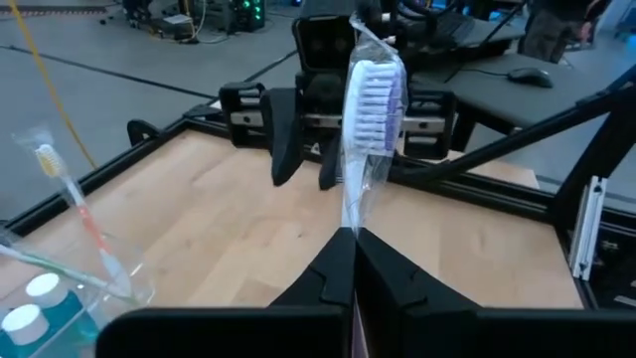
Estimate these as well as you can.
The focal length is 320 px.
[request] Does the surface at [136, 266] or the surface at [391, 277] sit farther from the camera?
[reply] surface at [136, 266]
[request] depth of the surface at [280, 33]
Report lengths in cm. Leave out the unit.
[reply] 439.4
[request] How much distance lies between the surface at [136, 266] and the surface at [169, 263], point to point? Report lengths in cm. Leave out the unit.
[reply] 3.9
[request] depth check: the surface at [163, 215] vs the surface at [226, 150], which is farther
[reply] surface at [226, 150]
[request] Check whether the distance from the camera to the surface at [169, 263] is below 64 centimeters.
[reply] yes
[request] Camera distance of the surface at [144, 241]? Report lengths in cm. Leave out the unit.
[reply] 43.1
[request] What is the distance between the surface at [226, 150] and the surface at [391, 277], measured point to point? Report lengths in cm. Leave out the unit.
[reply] 59.2
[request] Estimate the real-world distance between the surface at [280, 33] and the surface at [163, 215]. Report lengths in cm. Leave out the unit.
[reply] 445.4
